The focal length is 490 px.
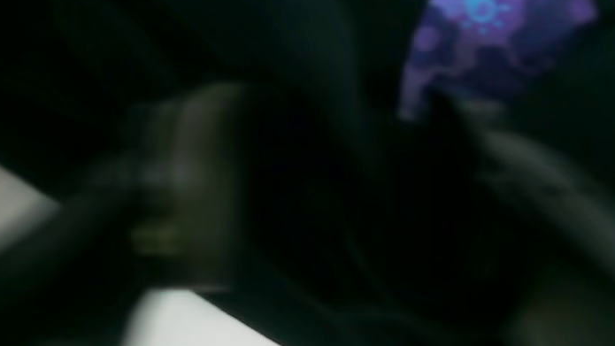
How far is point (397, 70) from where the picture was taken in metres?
0.184

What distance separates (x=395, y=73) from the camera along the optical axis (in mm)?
183

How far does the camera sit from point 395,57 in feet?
0.602

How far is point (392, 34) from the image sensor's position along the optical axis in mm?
183

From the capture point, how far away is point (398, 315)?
0.154m
